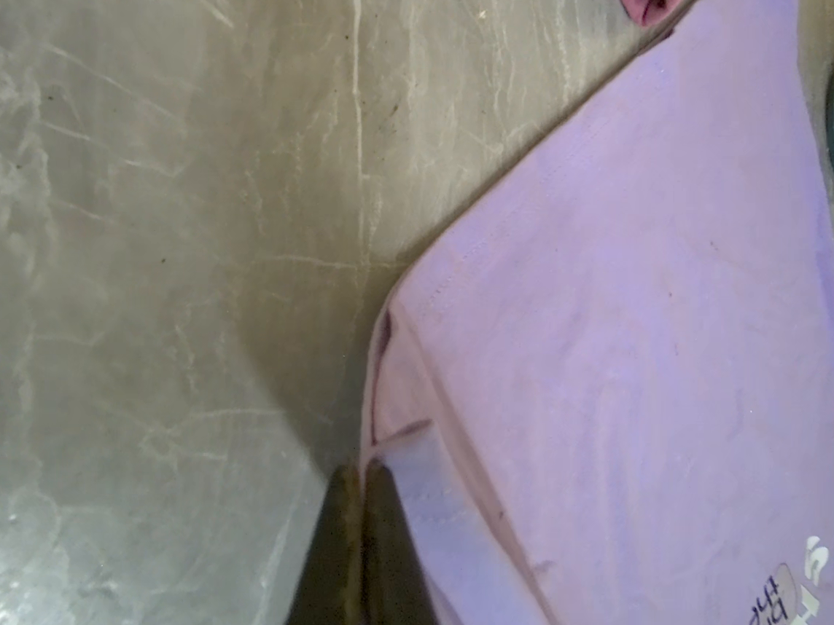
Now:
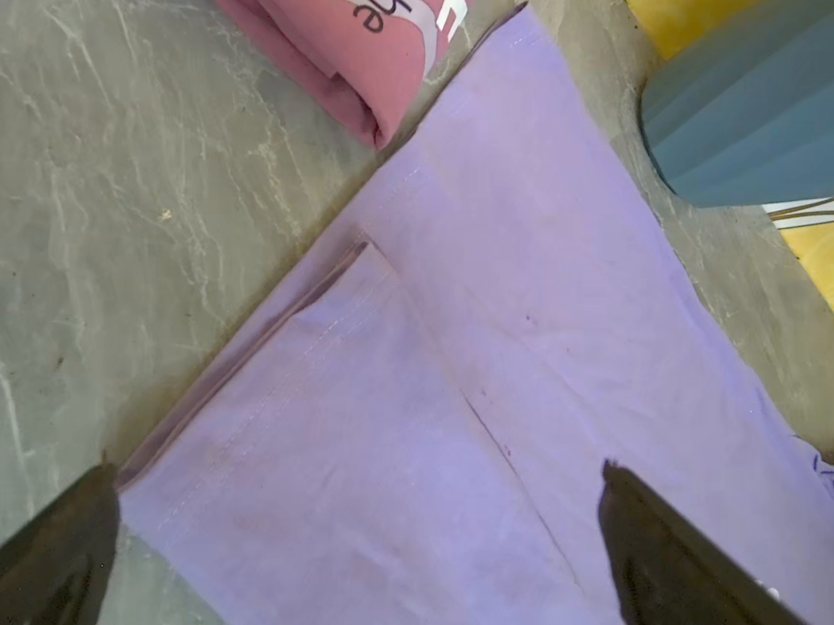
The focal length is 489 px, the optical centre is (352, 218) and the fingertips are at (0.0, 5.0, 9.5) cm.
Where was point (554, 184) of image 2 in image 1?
[754, 126]
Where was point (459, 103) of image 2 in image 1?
[704, 19]
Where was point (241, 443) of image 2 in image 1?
[510, 226]
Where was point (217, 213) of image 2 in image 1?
[516, 30]
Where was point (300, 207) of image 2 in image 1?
[573, 54]
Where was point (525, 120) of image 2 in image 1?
[751, 54]
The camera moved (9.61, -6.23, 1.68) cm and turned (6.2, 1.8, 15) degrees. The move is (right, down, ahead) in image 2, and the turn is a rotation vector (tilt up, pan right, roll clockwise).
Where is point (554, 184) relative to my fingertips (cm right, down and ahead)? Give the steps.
Same point in image 1: (754, 126)
Lens distortion: small
Corrected for the turn = (754, 126) rotated by (-6.2, -1.8, -15) degrees = (691, 87)
Parallax in x = 691 - 554 = 137 px
Pixels from centre = 691 - 352 = 339 px
Depth = (focal length * move right - pixels from centre * move ahead) / parallax = (489 * 9.61 - 339 * 1.68) / 137 = (4699.29 - 569.52) / 137 = 4129.77 / 137 = 30.1 cm
Right of the camera ≈ 12.4 cm
Down from the camera ≈ -1.9 cm
Offset = (right, down, depth) - fingertips = (12.4, -1.9, 30.1) - (0.0, 5.0, 9.5) = (12.4, -6.9, 20.6) cm
Between the fingers? no
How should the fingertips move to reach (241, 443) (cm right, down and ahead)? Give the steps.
Same point in image 1: (510, 226)
Lens distortion: small
Corrected for the turn = (510, 226) rotated by (-6.2, -1.8, -15) degrees = (497, 239)
Parallax in x = 497 - 241 = 256 px
Pixels from centre = 497 - 352 = 145 px
Depth = (focal length * move right - pixels from centre * move ahead) / parallax = (489 * 9.61 - 145 * 1.68) / 256 = (4699.29 - 243.6) / 256 = 4455.69 / 256 = 17.4 cm
Right of the camera ≈ -4.0 cm
Down from the camera ≈ 7.5 cm
Offset = (right, down, depth) - fingertips = (-4.0, 7.5, 17.4) - (0.0, 5.0, 9.5) = (-4.0, 2.5, 7.9) cm
Between the fingers? no
